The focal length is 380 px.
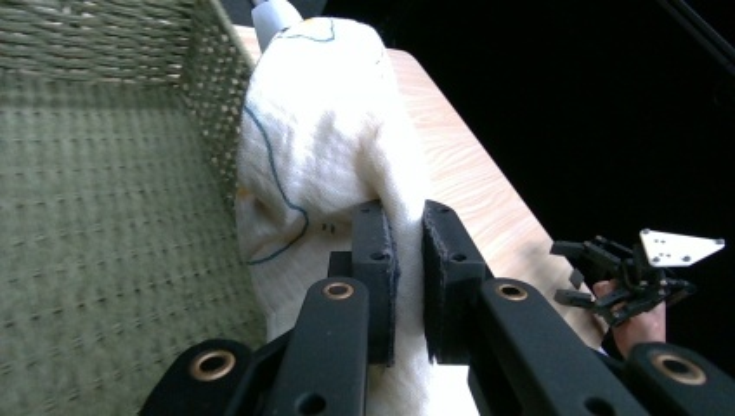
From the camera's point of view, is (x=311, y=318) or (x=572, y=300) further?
(x=572, y=300)

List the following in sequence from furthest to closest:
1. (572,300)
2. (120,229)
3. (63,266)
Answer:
(572,300) → (120,229) → (63,266)

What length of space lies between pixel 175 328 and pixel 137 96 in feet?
0.69

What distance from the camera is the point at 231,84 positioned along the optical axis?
0.931 feet

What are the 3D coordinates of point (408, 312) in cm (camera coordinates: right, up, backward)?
(1.0, -2.4, -8.7)

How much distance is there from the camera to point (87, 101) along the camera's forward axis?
0.30m

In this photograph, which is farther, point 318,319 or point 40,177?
point 40,177

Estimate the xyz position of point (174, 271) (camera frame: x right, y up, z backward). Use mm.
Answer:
(-137, -46, -268)

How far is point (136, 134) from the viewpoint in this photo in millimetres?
309

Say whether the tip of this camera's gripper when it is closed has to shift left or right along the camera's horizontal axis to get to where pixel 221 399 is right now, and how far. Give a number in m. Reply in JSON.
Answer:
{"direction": "left", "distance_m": 0.030}

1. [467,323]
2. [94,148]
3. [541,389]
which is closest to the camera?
[541,389]

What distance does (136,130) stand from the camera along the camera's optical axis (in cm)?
31.1

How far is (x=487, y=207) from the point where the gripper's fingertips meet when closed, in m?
0.51

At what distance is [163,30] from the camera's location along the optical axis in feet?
1.01

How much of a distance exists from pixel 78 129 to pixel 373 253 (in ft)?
1.02

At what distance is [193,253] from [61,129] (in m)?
0.14

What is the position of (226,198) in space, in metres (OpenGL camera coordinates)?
(-0.119, 0.007, -0.321)

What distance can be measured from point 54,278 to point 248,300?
12.0 centimetres

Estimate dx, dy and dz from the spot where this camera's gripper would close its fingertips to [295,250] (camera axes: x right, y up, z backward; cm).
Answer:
(-3.5, -0.9, -1.9)

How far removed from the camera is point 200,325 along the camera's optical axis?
0.26 metres

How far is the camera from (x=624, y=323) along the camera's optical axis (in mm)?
472

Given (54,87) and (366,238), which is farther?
(54,87)

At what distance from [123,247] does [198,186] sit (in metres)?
0.08

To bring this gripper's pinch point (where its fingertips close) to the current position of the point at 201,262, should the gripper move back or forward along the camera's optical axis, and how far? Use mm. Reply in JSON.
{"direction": "forward", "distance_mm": 170}

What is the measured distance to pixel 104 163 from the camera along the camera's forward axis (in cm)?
28.2

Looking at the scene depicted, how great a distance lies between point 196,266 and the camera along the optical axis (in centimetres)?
27.9

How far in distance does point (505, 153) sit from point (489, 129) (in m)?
0.07
